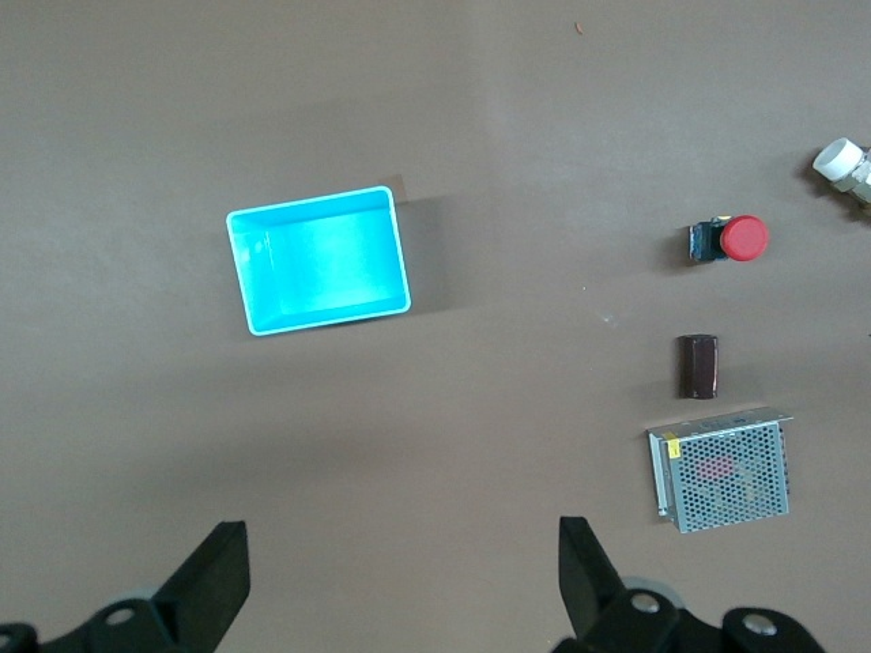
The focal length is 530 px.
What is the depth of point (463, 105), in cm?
49.9
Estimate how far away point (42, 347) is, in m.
0.53
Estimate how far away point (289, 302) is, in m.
0.53
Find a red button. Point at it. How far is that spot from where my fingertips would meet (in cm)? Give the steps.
Where the fingertips would meet: at (406, 531), depth ≈ 16.4 cm
Red button: at (742, 238), depth ≈ 44.1 cm
Ahead = object depth - fingertip depth = 44.1 - 16.4 = 27.7 cm
Right of the fingertips ≈ 26.5 cm
Down from the fingertips ≈ -14.1 cm
Straight-line distance = √(ahead² + right² + down²) = √(27.7² + 26.5² + (-14.1)²) = 40.8 cm
